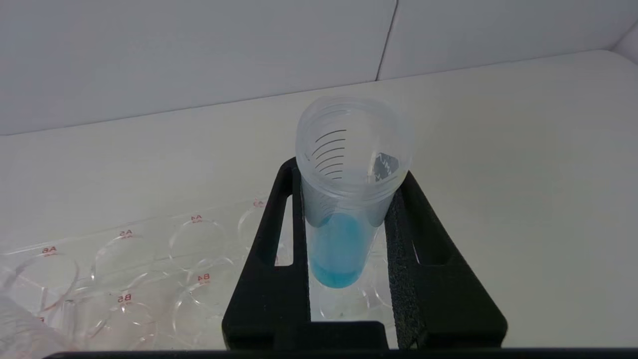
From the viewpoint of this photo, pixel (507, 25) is 0.381 metres away.
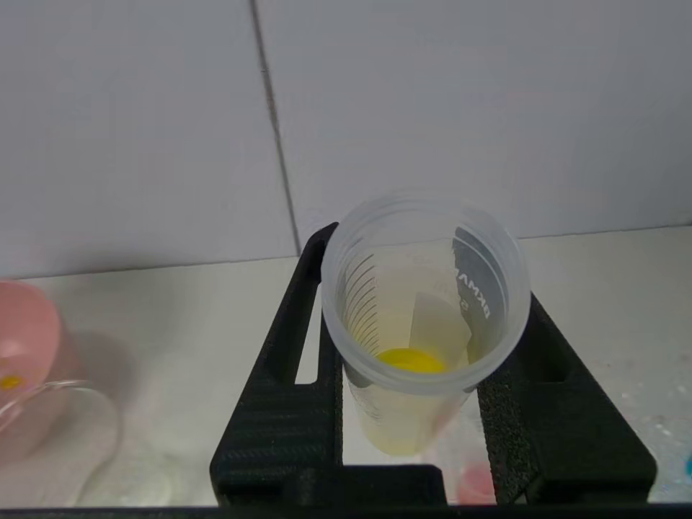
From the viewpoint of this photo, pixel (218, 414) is 0.372 metres away.
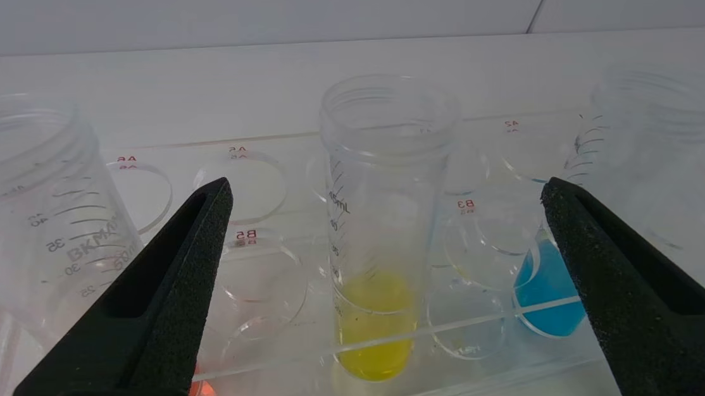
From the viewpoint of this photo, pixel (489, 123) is 0.278 metres away.
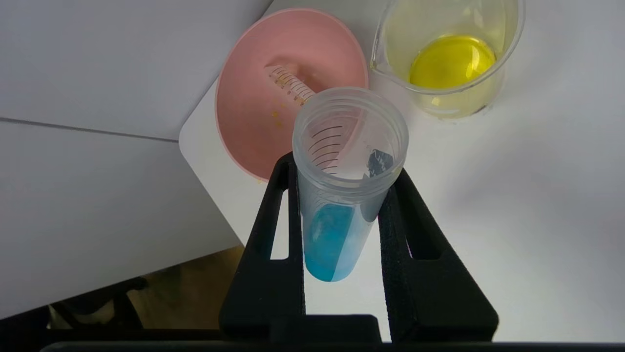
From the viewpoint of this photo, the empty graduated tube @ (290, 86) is 0.322 metres away.
